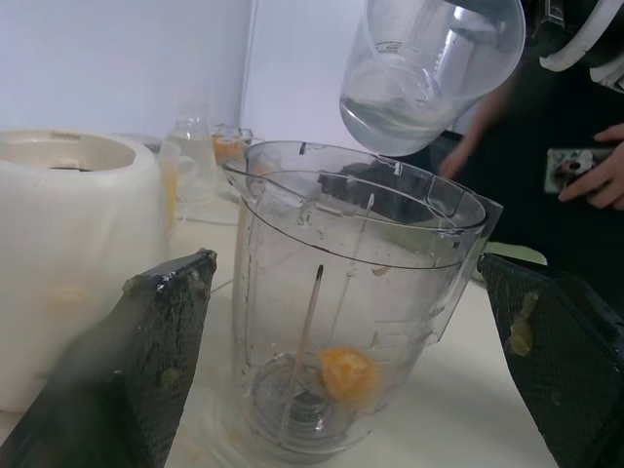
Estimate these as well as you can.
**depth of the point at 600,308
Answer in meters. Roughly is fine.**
0.07 m

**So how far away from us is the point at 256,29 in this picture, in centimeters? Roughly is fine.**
99 cm

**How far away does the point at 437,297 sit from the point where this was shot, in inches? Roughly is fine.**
7 in

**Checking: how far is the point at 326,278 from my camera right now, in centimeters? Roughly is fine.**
16 cm

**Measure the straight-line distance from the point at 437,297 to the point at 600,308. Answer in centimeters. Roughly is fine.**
12 cm

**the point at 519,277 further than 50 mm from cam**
Yes

